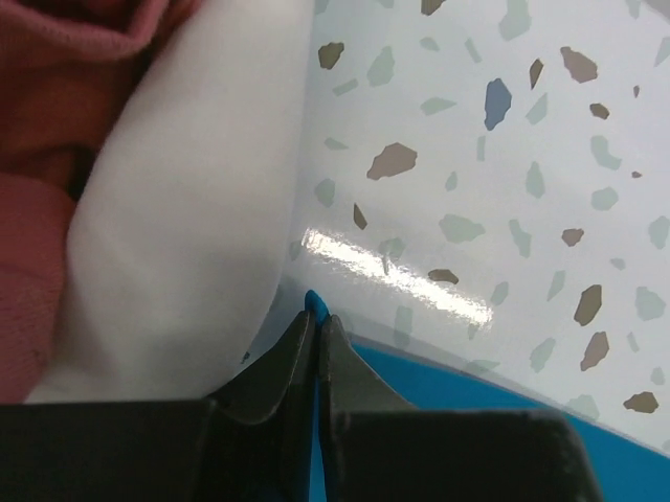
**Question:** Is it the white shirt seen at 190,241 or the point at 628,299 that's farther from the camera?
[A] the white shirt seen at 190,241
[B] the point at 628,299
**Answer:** B

